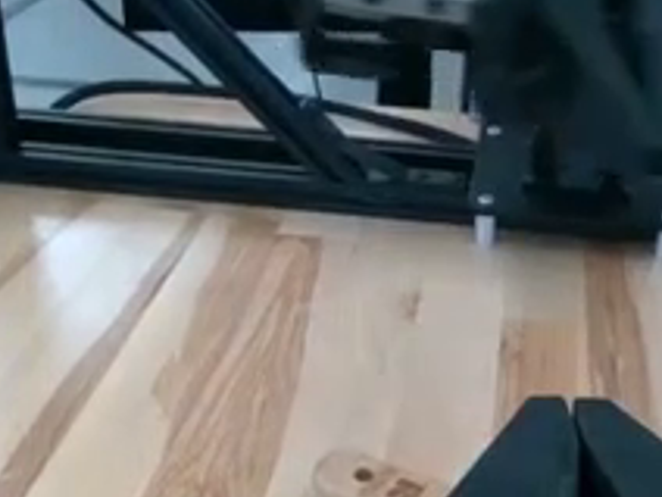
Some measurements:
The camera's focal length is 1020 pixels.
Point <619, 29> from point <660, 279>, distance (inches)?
Roughly 11 in.
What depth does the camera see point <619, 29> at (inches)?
12 in or so.
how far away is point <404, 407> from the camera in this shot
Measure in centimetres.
About 45 cm from the camera.
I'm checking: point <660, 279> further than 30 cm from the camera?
yes
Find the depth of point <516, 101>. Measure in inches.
Estimated at 13 in.
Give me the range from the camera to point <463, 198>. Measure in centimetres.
Roughly 61 cm.
